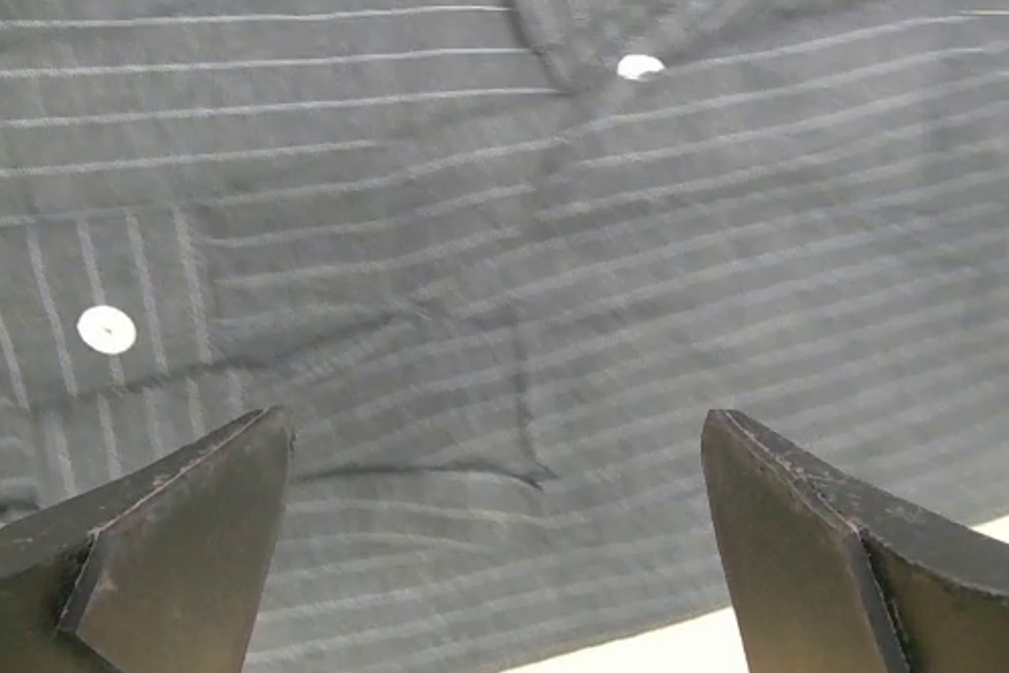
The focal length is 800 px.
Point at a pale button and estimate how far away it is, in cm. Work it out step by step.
Position in the image: (104, 327)
Endpoints: (78, 330), (134, 330)
Size in pixels = 134 - 78 = 56 px
Actual size ≈ 1.4 cm
Distance = focal length · actual size / size in pixels = 800 · 1.4 / 56 = 20.0 cm
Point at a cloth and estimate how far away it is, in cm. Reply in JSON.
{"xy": [288, 104], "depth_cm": 21.8}
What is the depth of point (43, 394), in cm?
21.1
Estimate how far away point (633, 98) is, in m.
0.246
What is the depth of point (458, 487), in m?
0.252
